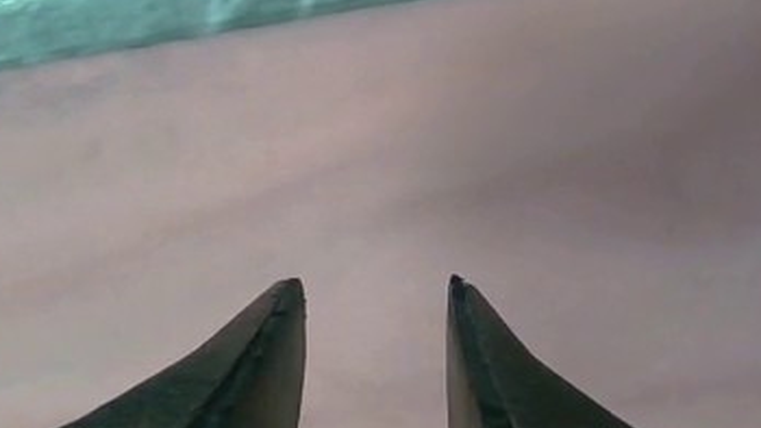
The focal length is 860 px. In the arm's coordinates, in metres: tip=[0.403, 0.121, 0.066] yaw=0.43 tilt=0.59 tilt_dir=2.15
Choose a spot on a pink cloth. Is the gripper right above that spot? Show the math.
Pink cloth: at (755, 181)
Going straight down, the gripper lands at: (404, 211)
Offset right in the image: about 0.079 m
Offset up in the image: about 0.009 m
Image right, in the arm's axes = (cos(yaw), sin(yaw)) = (cos(0.43), sin(0.43)) = (0.909, 0.417)
Image up, in the arm's axes = (-sin(yaw), cos(yaw)) = (-0.417, 0.909)
Move = offset right * image right + offset up * image up = 0.079 * (0.909, 0.417) + 0.009 * (-0.417, 0.909) = (0.068, 0.041) m
Goal = tip + move = (0.403, 0.121) + (0.068, 0.041) = (0.471, 0.162) m
Distance to move = sqrt(0.068^2 + 0.041^2) = 0.079 m
Lined up (within 0.02 m)? 0.079 >= 0.02, so no
